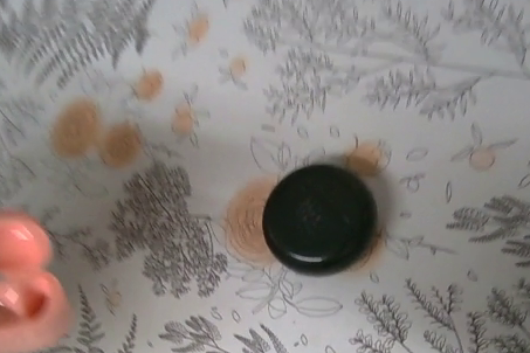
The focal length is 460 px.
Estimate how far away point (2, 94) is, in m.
0.325
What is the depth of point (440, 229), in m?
0.187
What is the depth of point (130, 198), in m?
0.256
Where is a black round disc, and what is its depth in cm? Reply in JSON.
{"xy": [319, 212], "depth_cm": 18.8}
